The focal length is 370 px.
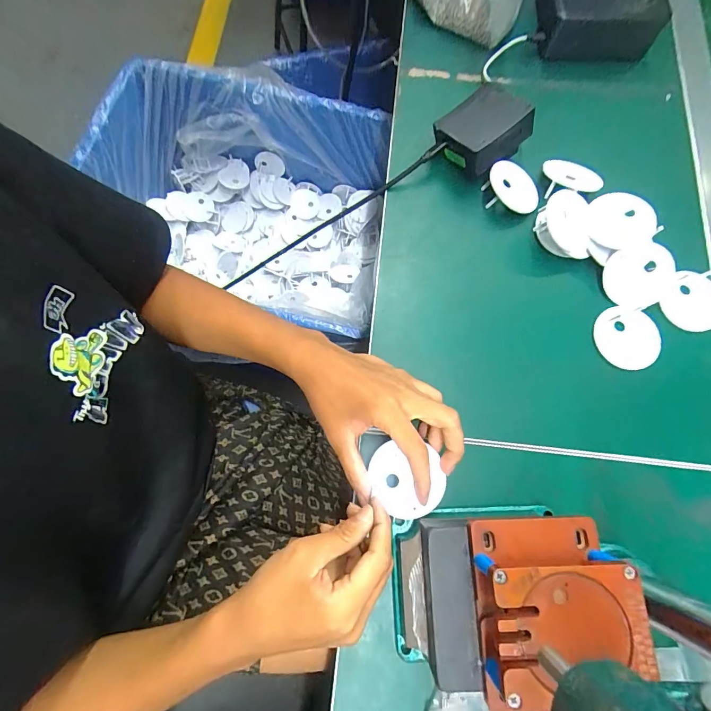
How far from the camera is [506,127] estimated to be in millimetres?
367

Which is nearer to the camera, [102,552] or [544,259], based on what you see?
[102,552]

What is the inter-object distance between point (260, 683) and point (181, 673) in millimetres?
790

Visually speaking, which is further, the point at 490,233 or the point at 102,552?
the point at 490,233

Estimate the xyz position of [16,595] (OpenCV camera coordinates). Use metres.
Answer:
(-0.206, 0.146, 0.229)

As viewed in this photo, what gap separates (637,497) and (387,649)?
0.820 feet

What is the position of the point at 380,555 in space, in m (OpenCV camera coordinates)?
(0.018, 0.139, 0.261)

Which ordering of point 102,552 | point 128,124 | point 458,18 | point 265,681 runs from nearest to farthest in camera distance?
point 102,552 → point 458,18 → point 128,124 → point 265,681

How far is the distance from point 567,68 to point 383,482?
19.91 inches

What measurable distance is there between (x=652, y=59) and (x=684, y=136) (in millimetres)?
96

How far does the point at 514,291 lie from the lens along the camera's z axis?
0.389 meters

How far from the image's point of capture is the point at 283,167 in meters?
0.754

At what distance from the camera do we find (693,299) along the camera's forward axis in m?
0.371

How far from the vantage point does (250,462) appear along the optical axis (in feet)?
1.524

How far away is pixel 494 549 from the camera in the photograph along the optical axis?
0.258 metres

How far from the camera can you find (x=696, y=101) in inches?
17.28

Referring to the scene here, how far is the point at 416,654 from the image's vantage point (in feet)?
0.951

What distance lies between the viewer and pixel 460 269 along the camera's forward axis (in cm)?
40.0

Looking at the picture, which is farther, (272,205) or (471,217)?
(272,205)

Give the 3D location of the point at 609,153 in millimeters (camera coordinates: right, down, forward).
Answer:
(319, -254, 470)

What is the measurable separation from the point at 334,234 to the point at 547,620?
74.4cm

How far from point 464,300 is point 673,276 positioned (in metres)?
0.202

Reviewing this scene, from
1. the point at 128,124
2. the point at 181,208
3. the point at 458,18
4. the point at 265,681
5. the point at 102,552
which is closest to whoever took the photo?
the point at 102,552
